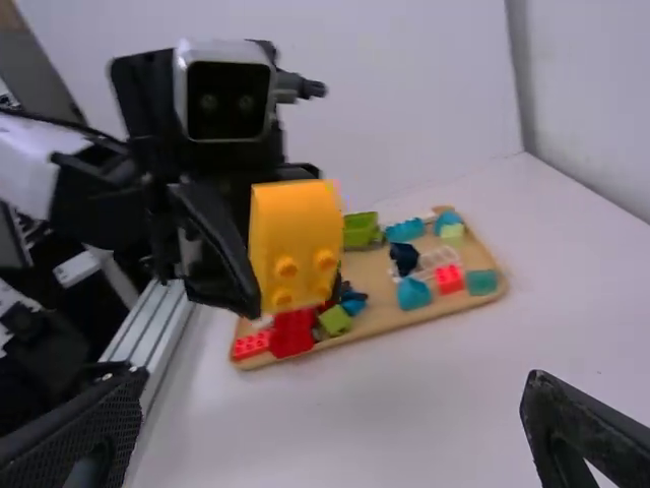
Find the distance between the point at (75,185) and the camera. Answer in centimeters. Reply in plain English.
Relative to the camera, the point at (75,185) sits at a depth of 26.7 cm.

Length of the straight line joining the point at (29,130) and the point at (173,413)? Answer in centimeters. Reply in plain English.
Taking depth into account, the point at (29,130) and the point at (173,413) are 37.2 cm apart.

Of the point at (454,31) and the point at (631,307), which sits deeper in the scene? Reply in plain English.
For the point at (454,31) versus the point at (631,307), the deeper object is the point at (454,31).

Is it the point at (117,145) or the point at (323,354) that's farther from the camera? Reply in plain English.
As for the point at (117,145) and the point at (323,354), the farther away is the point at (323,354).

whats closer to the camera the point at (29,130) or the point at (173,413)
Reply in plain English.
Of the point at (29,130) and the point at (173,413), nearest the camera position is the point at (29,130).

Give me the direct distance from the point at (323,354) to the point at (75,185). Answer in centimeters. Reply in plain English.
A straight line from the point at (323,354) to the point at (75,185) would be 33.9 cm long.

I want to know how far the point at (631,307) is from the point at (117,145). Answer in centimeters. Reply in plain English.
The estimated distance from the point at (117,145) to the point at (631,307) is 50.8 cm.

